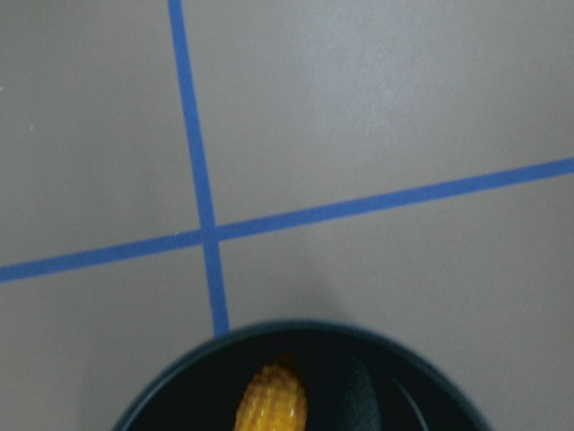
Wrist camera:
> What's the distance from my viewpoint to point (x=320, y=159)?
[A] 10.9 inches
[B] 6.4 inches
A
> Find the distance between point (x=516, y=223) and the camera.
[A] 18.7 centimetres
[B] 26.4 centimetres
B
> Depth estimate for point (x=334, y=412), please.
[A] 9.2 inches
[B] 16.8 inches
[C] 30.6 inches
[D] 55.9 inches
A
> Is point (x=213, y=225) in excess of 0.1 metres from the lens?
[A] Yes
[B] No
A
